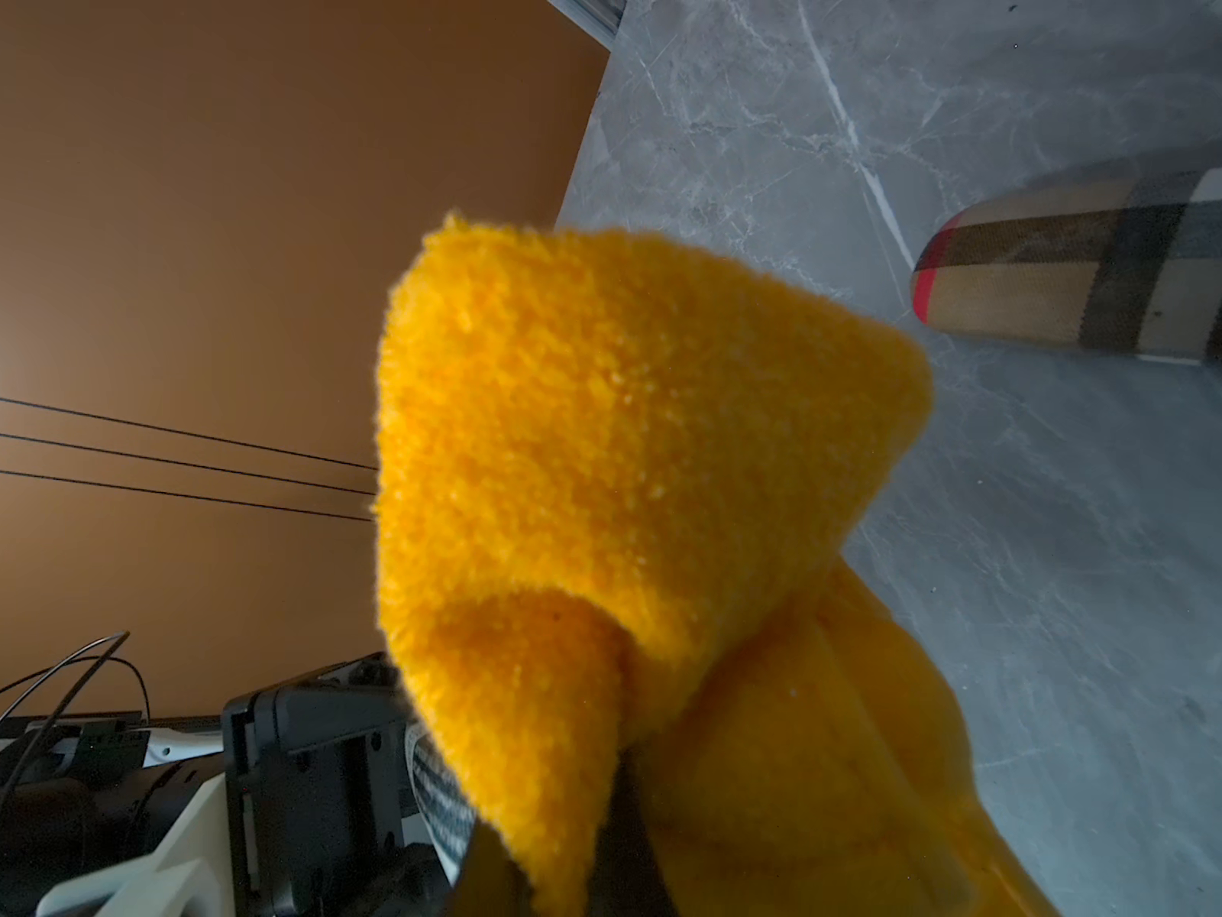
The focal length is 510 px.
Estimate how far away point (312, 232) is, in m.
0.594
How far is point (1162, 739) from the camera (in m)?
0.186
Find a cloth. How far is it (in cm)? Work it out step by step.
Location: (1166, 265)
Edge pixels: (1112, 182), (1112, 351)
Span in the image = 351 - 182 = 169 px
Actual span ~ 6.1 cm
Distance = focal length * actual span / span in the image = 510 * 6.1 / 169 = 18.4 cm
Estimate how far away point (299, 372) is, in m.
0.634
